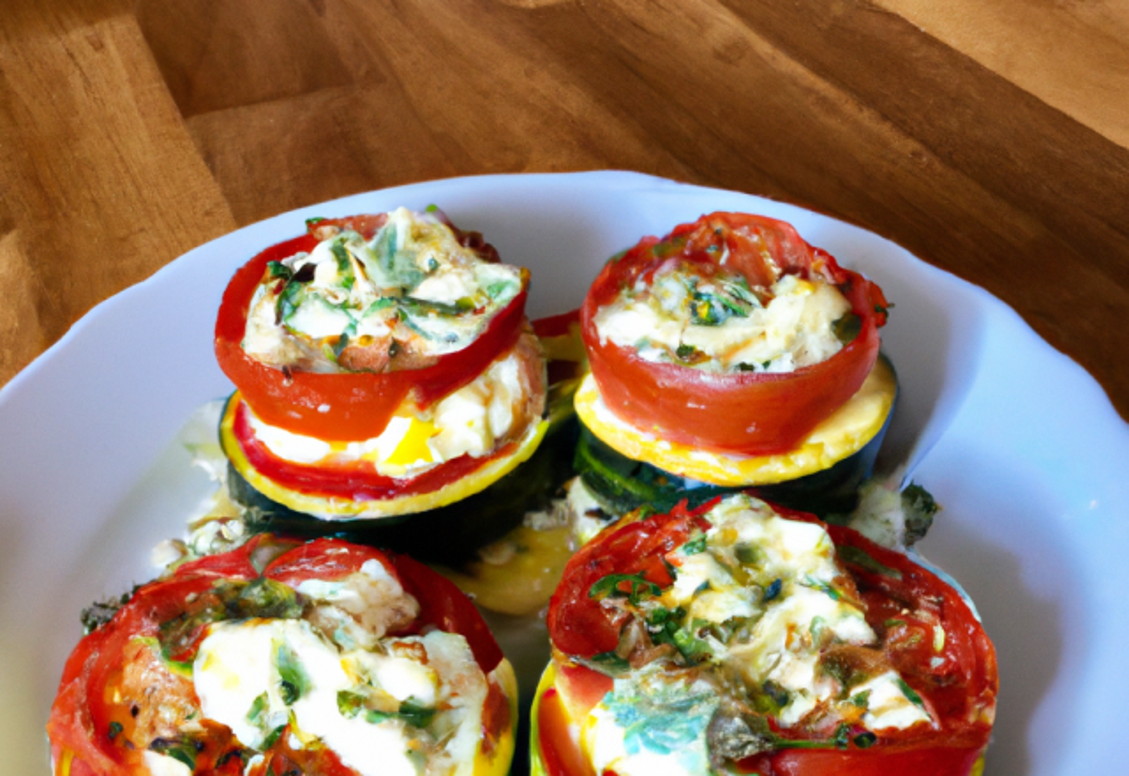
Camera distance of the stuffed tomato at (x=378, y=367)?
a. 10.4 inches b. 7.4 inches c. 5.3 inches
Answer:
a. 10.4 inches
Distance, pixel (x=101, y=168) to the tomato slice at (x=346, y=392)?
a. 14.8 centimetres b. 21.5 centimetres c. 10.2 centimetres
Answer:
a. 14.8 centimetres
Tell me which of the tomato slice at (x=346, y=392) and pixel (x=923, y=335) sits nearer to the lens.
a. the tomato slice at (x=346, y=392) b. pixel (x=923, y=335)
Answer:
a. the tomato slice at (x=346, y=392)
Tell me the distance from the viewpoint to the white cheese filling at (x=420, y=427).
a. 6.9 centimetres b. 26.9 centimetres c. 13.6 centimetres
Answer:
b. 26.9 centimetres
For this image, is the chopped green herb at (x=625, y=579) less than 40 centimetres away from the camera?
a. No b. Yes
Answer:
b. Yes
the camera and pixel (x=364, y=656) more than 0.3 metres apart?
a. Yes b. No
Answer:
b. No
